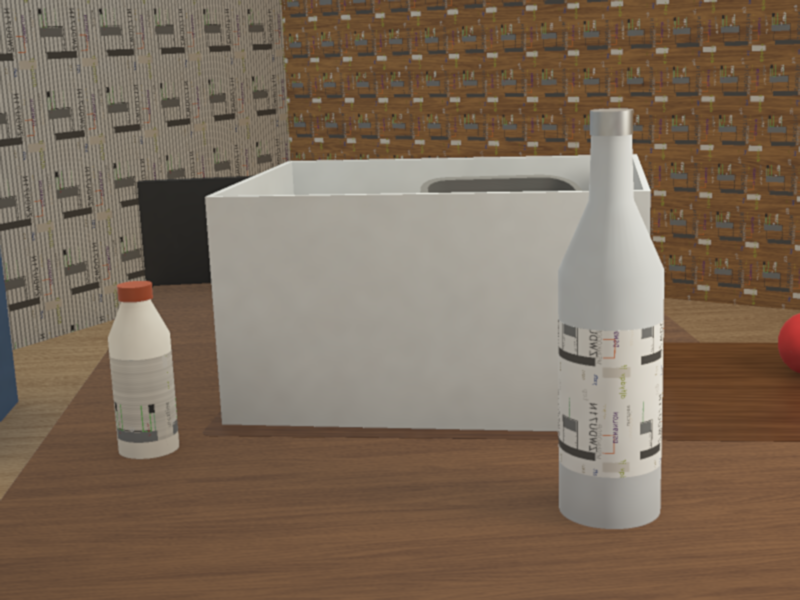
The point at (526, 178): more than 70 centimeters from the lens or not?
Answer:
yes
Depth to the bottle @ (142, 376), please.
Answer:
about 99.2 centimeters
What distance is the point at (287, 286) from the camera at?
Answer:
about 104.9 centimeters
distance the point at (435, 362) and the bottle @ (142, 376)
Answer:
about 26.3 centimeters
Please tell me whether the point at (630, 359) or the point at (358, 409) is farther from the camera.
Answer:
the point at (358, 409)
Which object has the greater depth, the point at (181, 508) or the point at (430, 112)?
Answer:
the point at (430, 112)
